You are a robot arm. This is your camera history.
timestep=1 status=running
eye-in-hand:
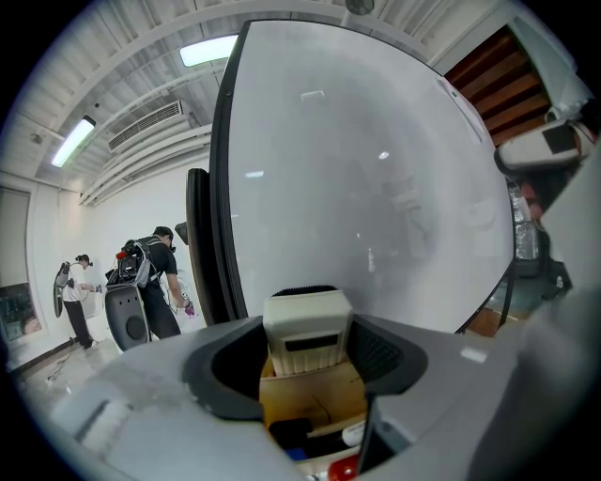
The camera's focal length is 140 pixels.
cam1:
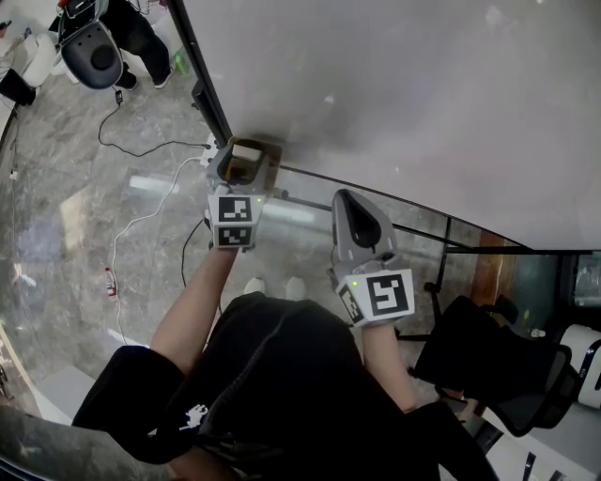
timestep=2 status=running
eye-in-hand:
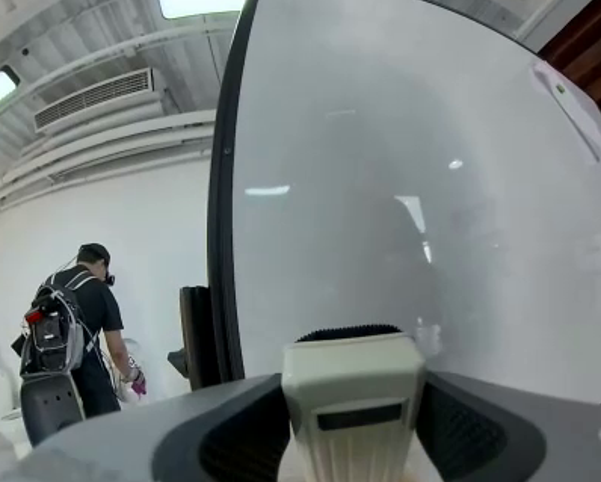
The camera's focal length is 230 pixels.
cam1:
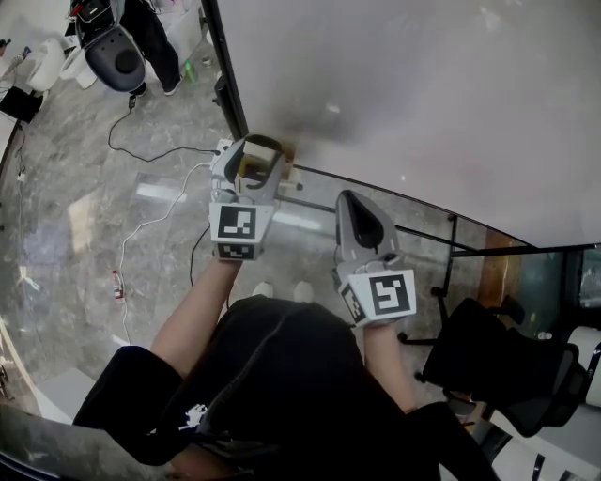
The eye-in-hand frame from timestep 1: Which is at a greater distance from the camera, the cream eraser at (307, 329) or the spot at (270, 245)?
the spot at (270, 245)
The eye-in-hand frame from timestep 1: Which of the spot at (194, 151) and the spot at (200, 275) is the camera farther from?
the spot at (194, 151)
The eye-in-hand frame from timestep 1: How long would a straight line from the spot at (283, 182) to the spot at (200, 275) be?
0.113 metres
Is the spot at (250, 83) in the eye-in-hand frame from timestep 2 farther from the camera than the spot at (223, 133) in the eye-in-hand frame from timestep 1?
yes
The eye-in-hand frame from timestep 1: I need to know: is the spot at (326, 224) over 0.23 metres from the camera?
no
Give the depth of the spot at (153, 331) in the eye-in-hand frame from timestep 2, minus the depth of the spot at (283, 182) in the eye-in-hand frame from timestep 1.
1.588 metres
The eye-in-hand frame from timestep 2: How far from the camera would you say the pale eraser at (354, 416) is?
0.082 metres
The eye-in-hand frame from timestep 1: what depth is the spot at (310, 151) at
0.134 metres
